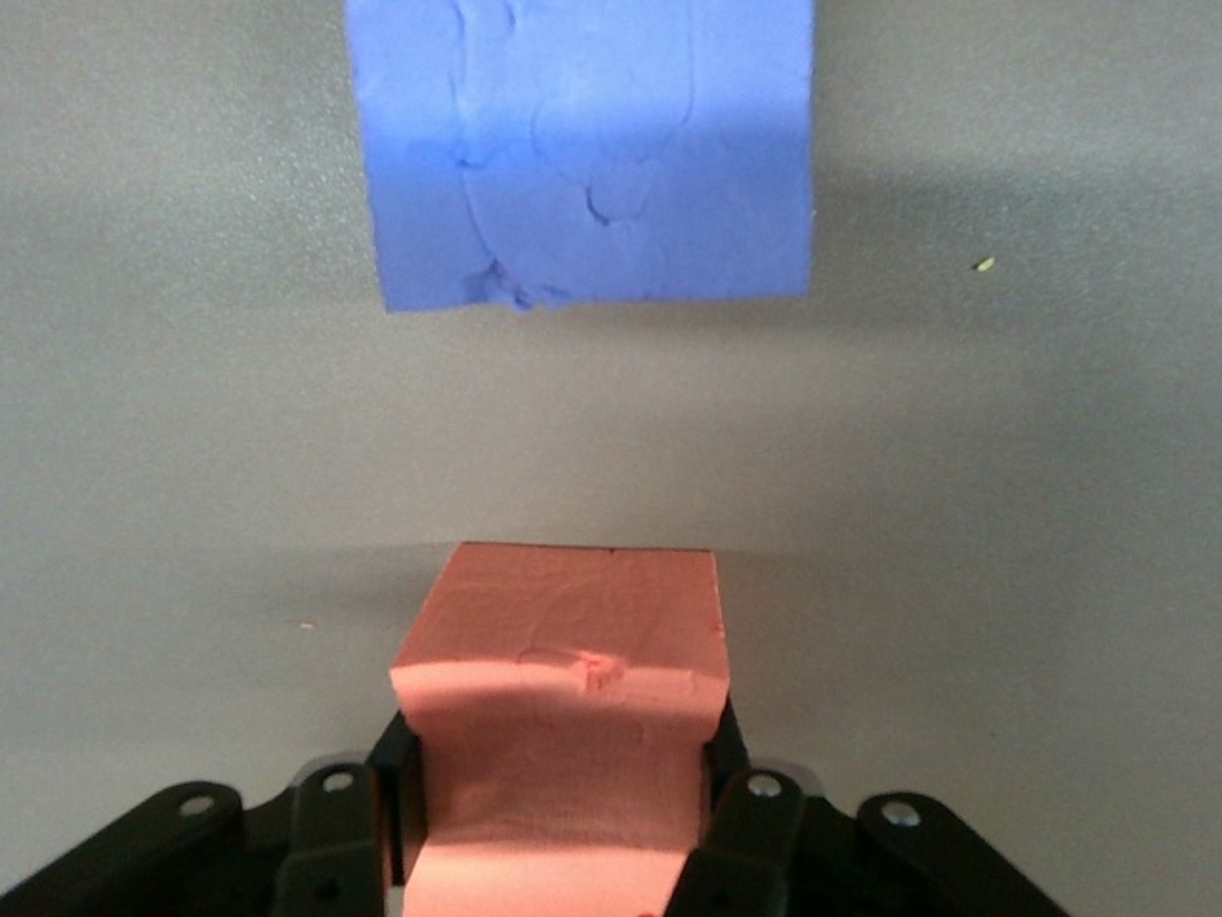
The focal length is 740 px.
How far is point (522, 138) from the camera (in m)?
0.10
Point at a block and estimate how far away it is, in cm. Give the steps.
Pixel: (569, 151)
Opposite edges: (365, 155), (810, 155)
Span in the image = 810 - 365 = 445 px
Real span ≈ 5.9 cm
Distance = focal length · real span / span in the image = 740 · 5.9 / 445 = 9.8 cm
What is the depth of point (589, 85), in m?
0.10
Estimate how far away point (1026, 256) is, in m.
0.16
